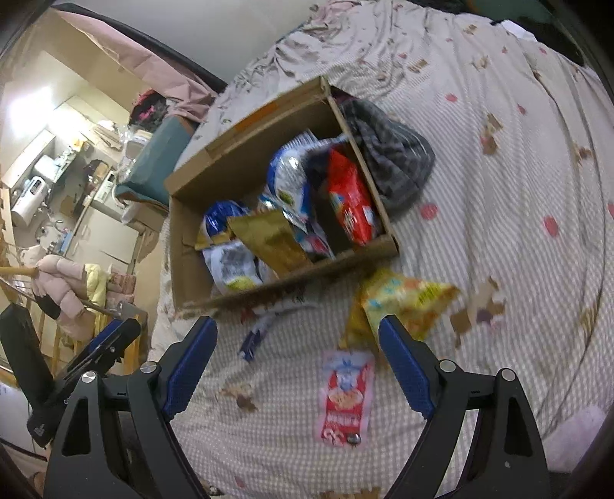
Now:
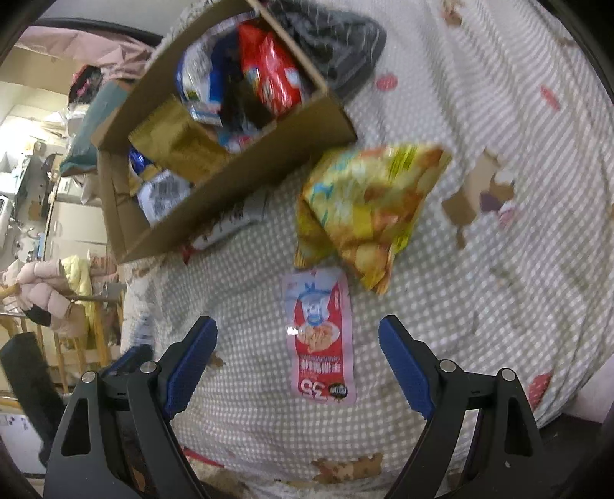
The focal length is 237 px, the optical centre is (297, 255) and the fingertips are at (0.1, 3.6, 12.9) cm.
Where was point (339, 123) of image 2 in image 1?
[391, 249]
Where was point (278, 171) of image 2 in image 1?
[336, 272]
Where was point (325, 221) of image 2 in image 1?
[373, 324]
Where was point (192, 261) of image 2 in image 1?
[247, 322]
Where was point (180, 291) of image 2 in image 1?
[227, 343]
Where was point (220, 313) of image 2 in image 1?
[263, 369]
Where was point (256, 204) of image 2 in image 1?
[314, 292]
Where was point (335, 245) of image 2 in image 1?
[375, 339]
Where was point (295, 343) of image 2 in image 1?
[326, 401]
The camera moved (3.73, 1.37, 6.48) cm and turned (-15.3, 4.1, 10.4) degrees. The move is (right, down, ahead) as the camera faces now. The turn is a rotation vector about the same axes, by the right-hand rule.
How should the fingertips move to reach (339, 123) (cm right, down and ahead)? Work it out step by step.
Same point in image 1: (391, 249)
Lens distortion: too large to triangulate
Estimated depth: about 14.2 cm
Right of the camera: about 2.9 cm
Down from the camera: about -9.0 cm
From the fingertips = (right, down, depth) - fingertips = (2.9, -9.0, 14.2) - (0.1, 3.6, 12.9) = (2.8, -12.6, 1.3) cm
Between the fingers? no
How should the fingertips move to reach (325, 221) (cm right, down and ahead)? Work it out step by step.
Same point in image 1: (373, 324)
Lens distortion: too large to triangulate
Estimated depth: about 12.3 cm
Right of the camera = (x - centre x) * depth / focal length = (325 - 297) * 12.3 / 237 = 1.5 cm
Down from the camera = (y - centre y) * depth / focal length = (221 - 255) * 12.3 / 237 = -1.8 cm
From the fingertips = (right, down, depth) - fingertips = (1.5, -1.8, 12.3) - (0.1, 3.6, 12.9) = (1.4, -5.4, -0.6) cm
Between the fingers? no
